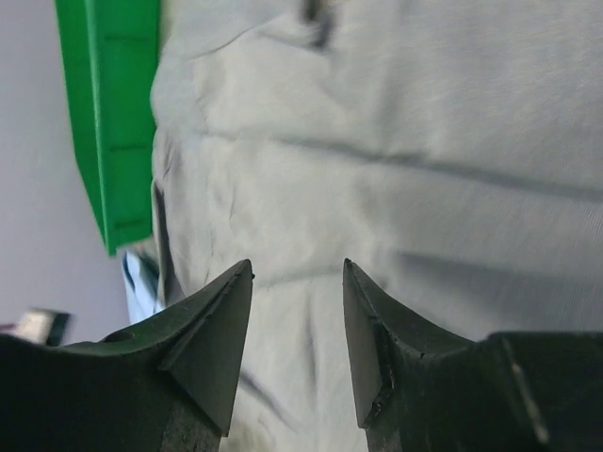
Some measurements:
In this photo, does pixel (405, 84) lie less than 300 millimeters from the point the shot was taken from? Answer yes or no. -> Yes
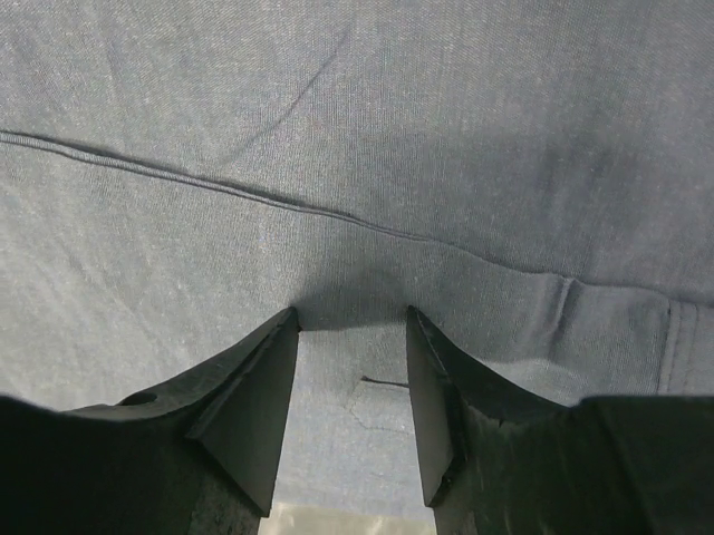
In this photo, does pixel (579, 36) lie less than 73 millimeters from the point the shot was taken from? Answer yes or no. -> No
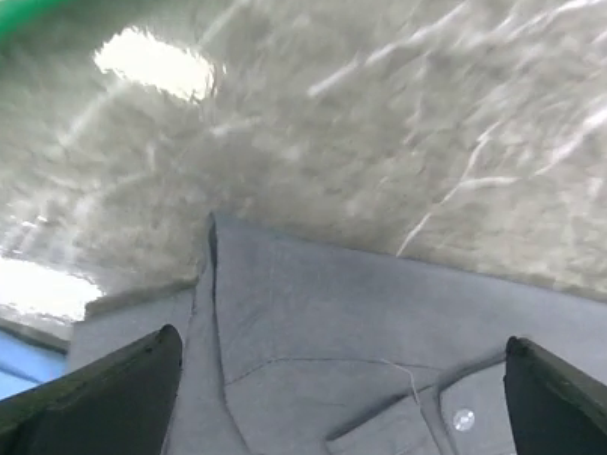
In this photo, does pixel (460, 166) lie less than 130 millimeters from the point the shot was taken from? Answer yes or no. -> No
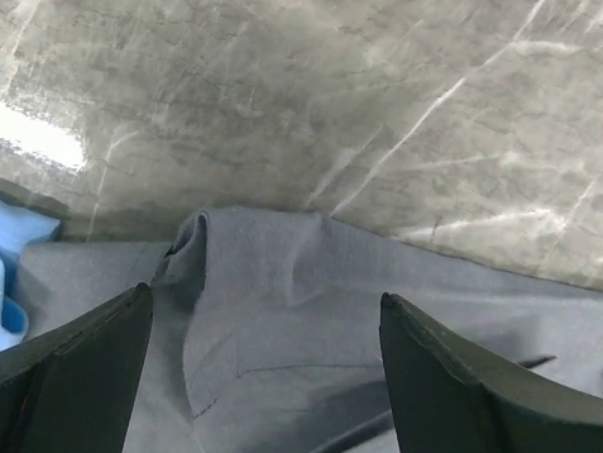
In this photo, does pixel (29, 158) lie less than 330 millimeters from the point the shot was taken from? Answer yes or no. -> Yes
